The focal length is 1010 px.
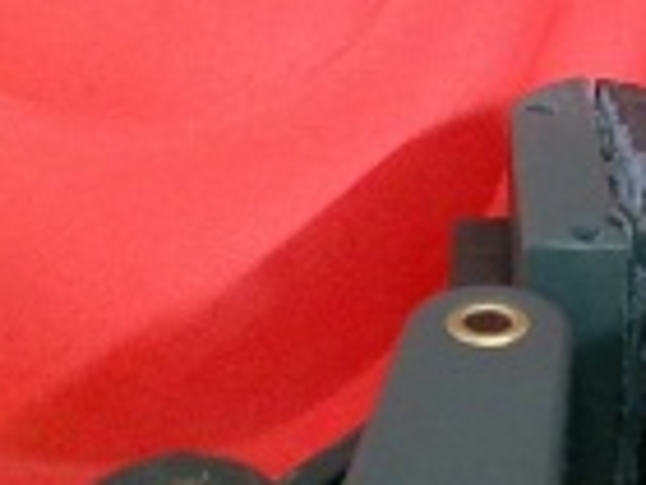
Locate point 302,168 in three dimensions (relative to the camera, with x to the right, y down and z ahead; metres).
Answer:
(-0.002, -0.009, 0.126)

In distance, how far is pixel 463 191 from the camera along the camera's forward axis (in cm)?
12.6

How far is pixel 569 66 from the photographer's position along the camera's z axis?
0.129 meters

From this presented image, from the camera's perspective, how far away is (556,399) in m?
0.065

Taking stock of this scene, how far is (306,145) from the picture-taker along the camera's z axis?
126 millimetres

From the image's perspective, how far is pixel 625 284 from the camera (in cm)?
7.8

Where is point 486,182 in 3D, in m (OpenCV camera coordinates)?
(0.021, -0.008, 0.125)

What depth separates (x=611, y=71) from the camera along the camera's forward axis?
128mm

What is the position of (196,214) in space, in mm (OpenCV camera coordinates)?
(-14, -4, 124)

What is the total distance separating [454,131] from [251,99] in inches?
1.01

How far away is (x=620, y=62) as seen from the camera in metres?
0.128

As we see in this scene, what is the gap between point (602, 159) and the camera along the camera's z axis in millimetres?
91

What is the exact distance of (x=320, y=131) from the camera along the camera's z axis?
0.416ft
